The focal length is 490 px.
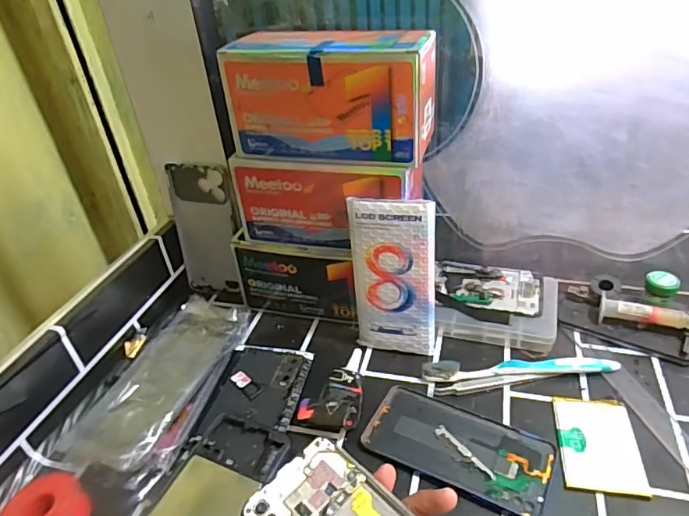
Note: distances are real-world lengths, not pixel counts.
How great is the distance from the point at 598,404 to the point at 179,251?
48.7cm

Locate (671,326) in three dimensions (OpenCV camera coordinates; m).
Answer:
(0.325, 0.068, 0.474)

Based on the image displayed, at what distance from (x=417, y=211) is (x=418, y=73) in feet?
0.38

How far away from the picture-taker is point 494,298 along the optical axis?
20.38 inches

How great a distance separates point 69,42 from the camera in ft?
2.51

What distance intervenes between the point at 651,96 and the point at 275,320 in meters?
0.44

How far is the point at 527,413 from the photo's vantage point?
1.423 ft

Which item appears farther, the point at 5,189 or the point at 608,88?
the point at 5,189

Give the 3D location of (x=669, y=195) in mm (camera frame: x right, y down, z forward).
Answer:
(323, -62, 473)

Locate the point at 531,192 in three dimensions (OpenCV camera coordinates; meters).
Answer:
(0.200, -0.070, 0.516)

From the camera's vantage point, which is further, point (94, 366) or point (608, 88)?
point (94, 366)

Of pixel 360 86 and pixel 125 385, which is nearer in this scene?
pixel 360 86

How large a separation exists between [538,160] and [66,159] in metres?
0.84

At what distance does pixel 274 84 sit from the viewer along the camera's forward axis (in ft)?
1.39

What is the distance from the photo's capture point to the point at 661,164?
45.8 centimetres

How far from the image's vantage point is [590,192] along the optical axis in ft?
1.61

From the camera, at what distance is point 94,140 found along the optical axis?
2.810 ft

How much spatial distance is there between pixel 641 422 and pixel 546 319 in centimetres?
12.3

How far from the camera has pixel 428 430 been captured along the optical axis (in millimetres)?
429

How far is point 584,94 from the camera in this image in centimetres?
44.9

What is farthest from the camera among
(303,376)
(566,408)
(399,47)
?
(303,376)

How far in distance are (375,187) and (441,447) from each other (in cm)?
23.6

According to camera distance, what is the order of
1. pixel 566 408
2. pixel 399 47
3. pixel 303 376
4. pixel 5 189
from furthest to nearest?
1. pixel 5 189
2. pixel 303 376
3. pixel 566 408
4. pixel 399 47
